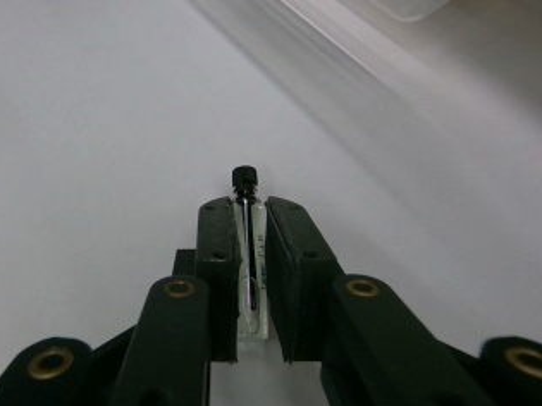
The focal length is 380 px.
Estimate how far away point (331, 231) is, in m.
0.121
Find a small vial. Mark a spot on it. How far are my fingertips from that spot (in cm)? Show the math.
Where the fingertips would meet: at (247, 227), depth ≈ 11.2 cm
Small vial: at (250, 210), depth ≈ 9.6 cm
Forward = object depth − fingertip depth = 9.6 − 11.2 = -1.6 cm
Right of the fingertips ≈ 0.0 cm
Down from the fingertips ≈ -0.5 cm
Distance = √(forward² + right² + down²) = √((-1.6)² + 0.0² + (-0.5)²) = 1.7 cm
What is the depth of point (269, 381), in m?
0.105
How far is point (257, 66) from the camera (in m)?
0.153
